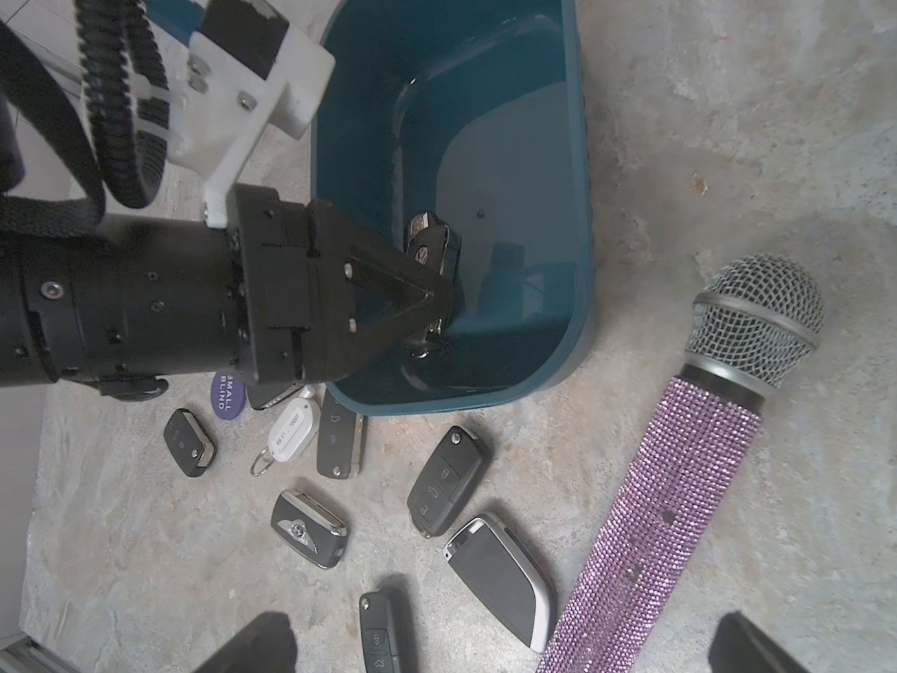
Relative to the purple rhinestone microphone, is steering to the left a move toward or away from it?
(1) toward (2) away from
(2) away from
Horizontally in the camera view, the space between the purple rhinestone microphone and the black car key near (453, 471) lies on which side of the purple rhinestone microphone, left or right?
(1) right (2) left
(2) left
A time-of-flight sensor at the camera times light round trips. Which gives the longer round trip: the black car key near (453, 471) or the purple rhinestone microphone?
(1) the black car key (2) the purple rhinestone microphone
(1) the black car key
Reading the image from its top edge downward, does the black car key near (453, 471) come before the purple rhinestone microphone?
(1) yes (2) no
(2) no
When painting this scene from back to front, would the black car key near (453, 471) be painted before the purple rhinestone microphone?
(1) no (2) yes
(2) yes
